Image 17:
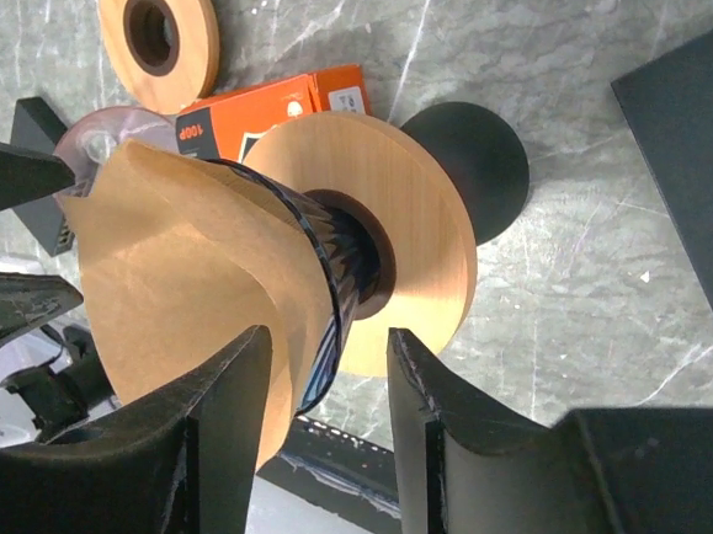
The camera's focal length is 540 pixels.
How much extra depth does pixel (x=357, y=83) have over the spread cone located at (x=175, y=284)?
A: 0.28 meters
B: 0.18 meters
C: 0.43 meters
B
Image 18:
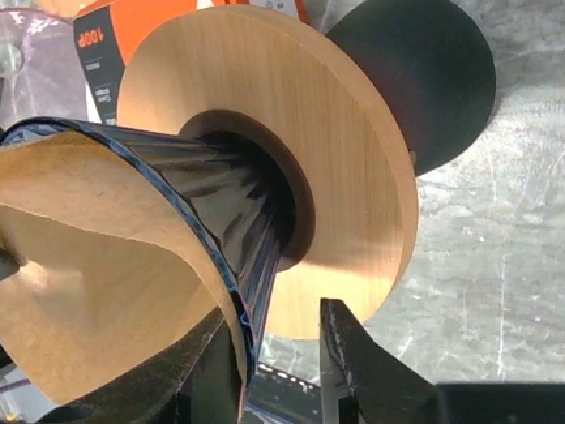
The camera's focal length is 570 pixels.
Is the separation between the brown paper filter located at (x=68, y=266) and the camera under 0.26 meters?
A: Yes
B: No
A
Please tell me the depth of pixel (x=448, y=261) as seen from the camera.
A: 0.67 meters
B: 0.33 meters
B
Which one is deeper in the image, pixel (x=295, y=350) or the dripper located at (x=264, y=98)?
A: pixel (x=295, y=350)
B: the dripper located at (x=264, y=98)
A
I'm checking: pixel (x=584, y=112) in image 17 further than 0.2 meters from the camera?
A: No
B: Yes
B
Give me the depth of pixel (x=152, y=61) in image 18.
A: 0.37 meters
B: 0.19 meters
B
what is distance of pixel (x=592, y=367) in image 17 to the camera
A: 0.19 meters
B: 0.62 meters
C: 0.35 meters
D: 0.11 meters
C
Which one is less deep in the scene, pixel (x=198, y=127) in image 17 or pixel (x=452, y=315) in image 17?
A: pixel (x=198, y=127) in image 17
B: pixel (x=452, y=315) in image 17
B
